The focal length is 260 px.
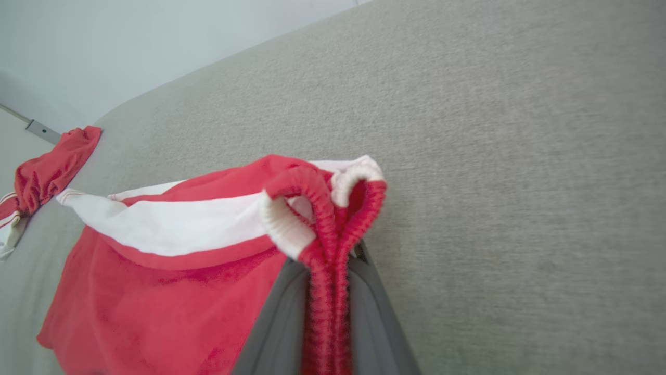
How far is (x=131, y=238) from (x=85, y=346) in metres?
0.078

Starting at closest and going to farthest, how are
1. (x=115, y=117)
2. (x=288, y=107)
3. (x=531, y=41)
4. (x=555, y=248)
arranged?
(x=555, y=248) → (x=531, y=41) → (x=288, y=107) → (x=115, y=117)

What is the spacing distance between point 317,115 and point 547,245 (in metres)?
0.159

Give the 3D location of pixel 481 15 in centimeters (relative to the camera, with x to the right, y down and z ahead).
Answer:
(11.4, -13.0, 18.7)

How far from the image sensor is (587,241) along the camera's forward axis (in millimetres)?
99

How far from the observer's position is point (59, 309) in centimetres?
19.9

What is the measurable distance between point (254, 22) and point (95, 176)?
45.0cm

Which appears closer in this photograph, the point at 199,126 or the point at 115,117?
the point at 199,126

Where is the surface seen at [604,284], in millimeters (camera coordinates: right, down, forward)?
(103, 37, 91)

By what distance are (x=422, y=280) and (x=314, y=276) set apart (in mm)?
67

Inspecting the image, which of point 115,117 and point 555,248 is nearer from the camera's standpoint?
point 555,248

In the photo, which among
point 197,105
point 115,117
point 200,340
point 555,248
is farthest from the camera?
point 115,117

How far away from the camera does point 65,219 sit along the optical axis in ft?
0.992

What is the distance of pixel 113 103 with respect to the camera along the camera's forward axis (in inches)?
34.12

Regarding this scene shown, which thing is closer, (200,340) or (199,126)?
(200,340)

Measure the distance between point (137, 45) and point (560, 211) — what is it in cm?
90.5

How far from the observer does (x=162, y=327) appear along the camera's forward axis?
0.463 feet

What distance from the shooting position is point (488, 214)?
0.391ft

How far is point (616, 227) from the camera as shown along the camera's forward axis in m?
0.097

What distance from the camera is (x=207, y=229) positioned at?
148 millimetres

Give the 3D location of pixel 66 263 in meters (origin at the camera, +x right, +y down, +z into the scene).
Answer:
(-0.240, 0.069, 0.220)

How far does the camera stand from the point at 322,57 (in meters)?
0.240

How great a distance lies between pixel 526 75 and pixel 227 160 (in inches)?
8.57
